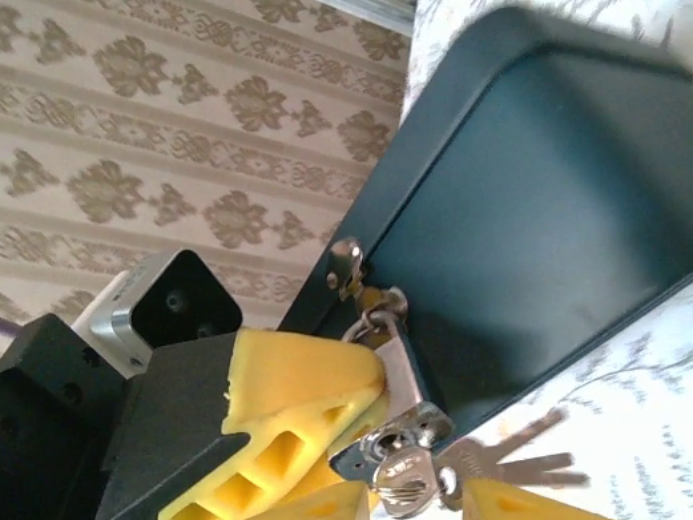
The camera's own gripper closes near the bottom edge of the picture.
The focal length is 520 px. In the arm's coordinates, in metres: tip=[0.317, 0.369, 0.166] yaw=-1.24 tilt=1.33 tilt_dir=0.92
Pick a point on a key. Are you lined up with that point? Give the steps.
Key: pixel (403, 483)
Going straight down, the gripper lands: right of the image
Error right in the image ≈ -0.024 m
Error up in the image ≈ 0.008 m
Image right, in the arm's axes = (cos(yaw), sin(yaw)) = (cos(-1.24), sin(-1.24)) = (0.325, -0.946)
Image up, in the arm's axes = (-sin(yaw), cos(yaw)) = (0.946, 0.325)
Move = error right * image right + error up * image up = -0.024 * (0.325, -0.946) + 0.008 * (0.946, 0.325) = (0.000, 0.025) m
New position = tip + move = (0.317, 0.369) + (0.000, 0.025) = (0.317, 0.394) m
Length of the move = sqrt(0.000^2 + 0.025^2) = 0.025 m
Lined up (within 0.02 m)? 0.025 >= 0.02, so no
